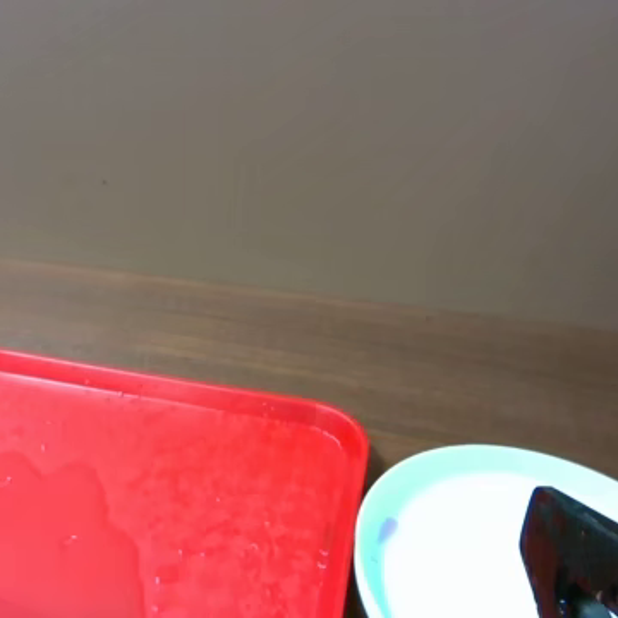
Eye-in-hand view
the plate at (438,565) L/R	right
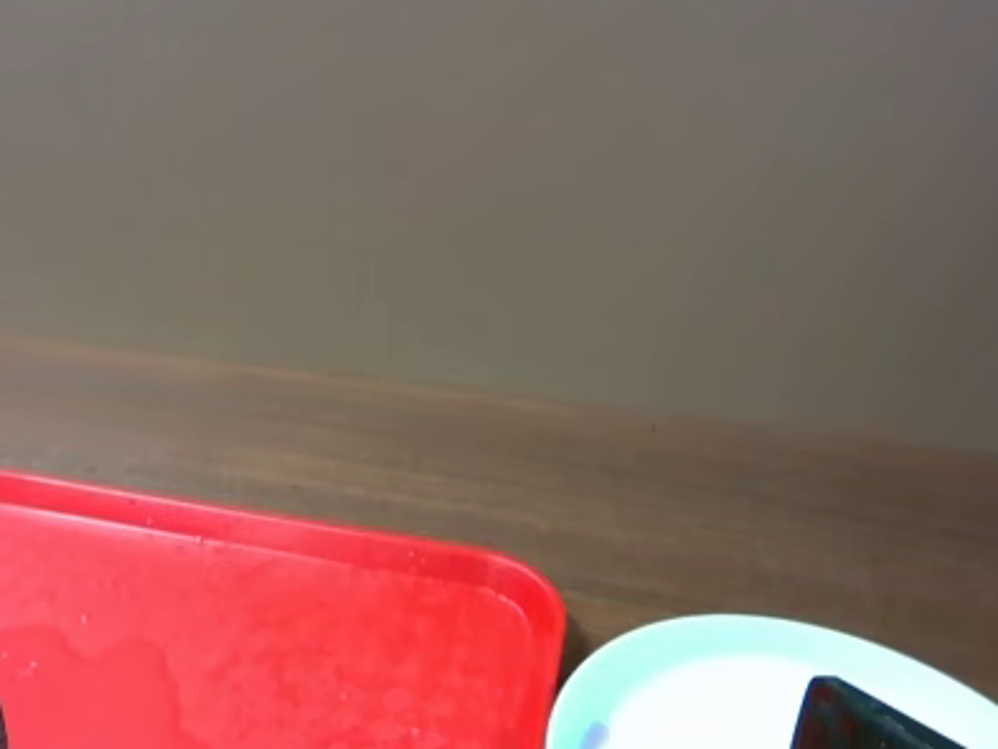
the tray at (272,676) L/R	left
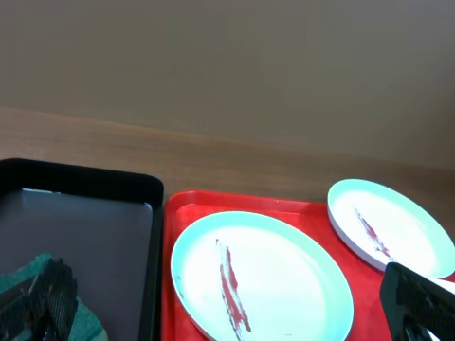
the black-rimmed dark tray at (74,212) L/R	left
